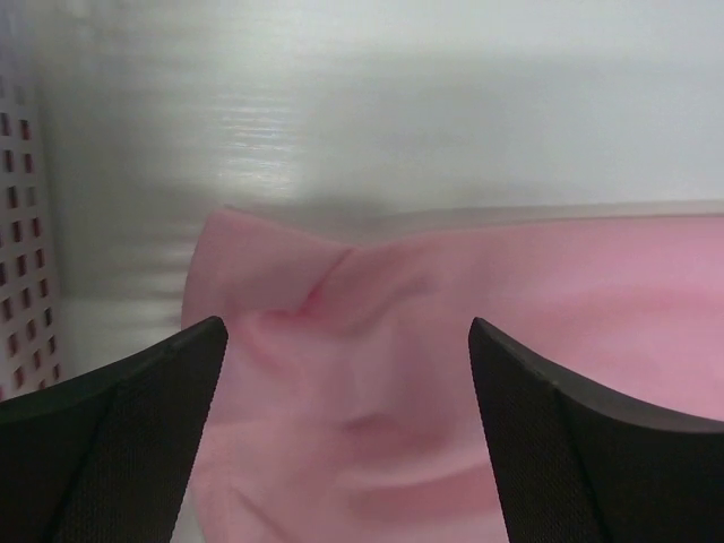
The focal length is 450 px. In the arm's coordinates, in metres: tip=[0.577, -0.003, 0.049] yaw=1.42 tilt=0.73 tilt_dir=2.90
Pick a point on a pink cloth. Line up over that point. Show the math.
Pink cloth: pixel (343, 436)
Spot straight below the gripper: (341, 305)
Offset right in the picture ≈ 0.001 m
Offset up in the picture ≈ -0.059 m
Picture right, in the arm's axes = (cos(yaw), sin(yaw)) = (cos(1.42), sin(1.42)) = (0.150, 0.989)
Picture up, in the arm's axes = (-sin(yaw), cos(yaw)) = (-0.989, 0.150)
Move = offset right × picture right + offset up × picture up = 0.001 × (0.150, 0.989) + (-0.059) × (-0.989, 0.150) = (0.059, -0.008) m
Goal = tip + move = (0.577, -0.003) + (0.059, -0.008) = (0.636, -0.011) m
Distance to move = √(0.059² + (-0.008)²) = 0.060 m
Lined up already (within 0.02 m)? 0.060 ≥ 0.02, so no
